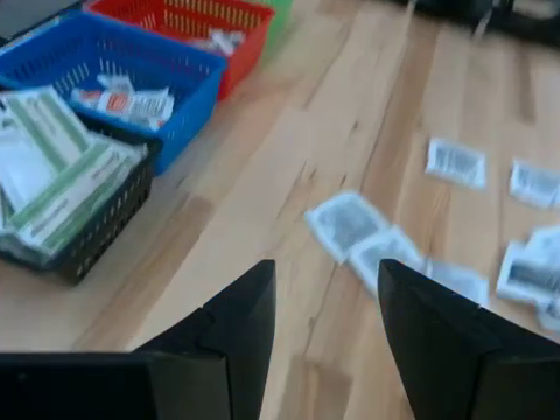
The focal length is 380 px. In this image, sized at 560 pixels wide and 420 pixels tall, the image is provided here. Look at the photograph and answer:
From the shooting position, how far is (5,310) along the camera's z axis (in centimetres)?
23.2

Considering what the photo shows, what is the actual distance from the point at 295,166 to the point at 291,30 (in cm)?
24.6

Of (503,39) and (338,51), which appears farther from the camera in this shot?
(503,39)

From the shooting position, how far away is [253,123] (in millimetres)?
365

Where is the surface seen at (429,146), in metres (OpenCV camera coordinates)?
(0.149, -0.063, 0.370)

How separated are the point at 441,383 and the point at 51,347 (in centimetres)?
22.8

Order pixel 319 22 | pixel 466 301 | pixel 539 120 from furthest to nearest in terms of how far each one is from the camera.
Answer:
1. pixel 319 22
2. pixel 539 120
3. pixel 466 301

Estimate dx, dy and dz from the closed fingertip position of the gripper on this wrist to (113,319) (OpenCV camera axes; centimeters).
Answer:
(-11.7, 4.7, 12.7)

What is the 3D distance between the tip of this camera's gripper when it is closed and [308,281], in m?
0.159

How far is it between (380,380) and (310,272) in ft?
0.274

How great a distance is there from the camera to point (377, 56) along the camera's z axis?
47.1 cm

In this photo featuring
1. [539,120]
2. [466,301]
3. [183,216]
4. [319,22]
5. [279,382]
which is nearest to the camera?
[466,301]

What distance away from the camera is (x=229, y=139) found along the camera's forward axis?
1.140ft

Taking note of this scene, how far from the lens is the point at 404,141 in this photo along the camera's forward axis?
0.372 meters

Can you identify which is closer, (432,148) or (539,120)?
(432,148)

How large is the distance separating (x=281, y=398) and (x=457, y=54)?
0.488m

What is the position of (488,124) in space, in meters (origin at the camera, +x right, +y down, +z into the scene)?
(0.230, -0.095, 0.406)

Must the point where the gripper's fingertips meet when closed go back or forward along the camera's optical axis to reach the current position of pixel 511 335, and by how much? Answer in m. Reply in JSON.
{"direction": "back", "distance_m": 0.047}

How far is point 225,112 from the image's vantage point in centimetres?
37.1

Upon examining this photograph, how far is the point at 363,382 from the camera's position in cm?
22.6

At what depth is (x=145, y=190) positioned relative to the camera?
0.278 meters

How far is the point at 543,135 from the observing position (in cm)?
40.2

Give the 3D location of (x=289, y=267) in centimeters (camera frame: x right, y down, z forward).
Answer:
(0.7, 4.1, 27.1)

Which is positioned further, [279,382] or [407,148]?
[407,148]

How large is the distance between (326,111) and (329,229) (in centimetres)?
15.1

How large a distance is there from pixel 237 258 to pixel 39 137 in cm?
15.1

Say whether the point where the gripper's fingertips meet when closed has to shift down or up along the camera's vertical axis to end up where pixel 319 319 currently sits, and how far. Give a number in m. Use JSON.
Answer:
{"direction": "down", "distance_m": 0.052}
